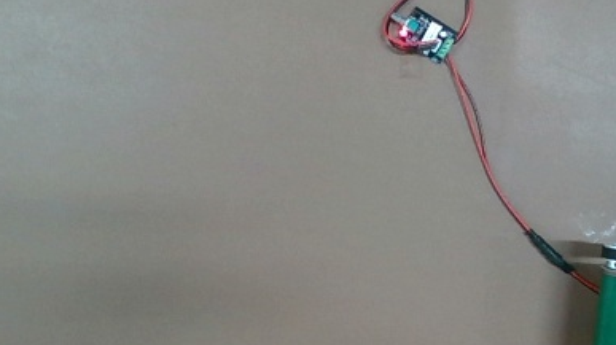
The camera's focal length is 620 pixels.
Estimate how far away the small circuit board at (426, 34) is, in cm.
58.5
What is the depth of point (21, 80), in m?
0.590
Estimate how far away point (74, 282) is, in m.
0.609
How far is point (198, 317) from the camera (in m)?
0.615
